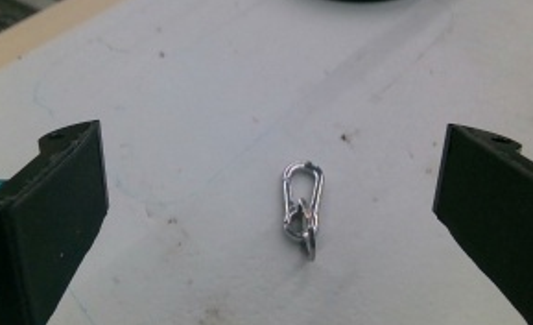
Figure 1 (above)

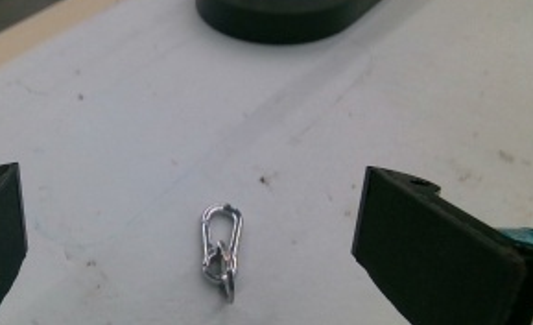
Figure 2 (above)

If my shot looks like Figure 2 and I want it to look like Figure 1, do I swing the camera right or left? left
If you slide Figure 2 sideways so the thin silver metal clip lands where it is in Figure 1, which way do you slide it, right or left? right
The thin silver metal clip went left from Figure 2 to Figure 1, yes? no
